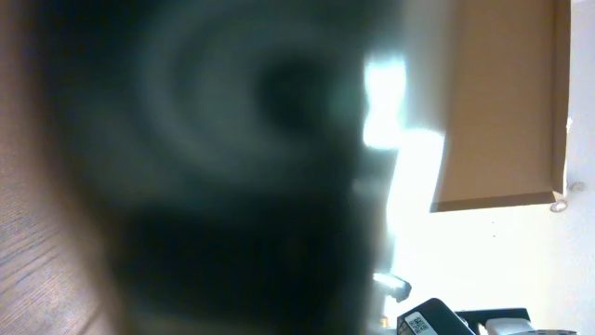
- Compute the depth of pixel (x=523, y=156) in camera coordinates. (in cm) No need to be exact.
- That's 84 centimetres.
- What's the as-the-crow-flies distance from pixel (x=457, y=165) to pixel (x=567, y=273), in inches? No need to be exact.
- I get 66 inches.
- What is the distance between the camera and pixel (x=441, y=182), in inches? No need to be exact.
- It's 35 inches away.
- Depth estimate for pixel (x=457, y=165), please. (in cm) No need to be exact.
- Roughly 88 centimetres from the viewpoint.
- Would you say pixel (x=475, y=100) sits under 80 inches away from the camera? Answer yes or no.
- yes
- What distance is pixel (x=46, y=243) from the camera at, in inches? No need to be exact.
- Close to 11 inches.
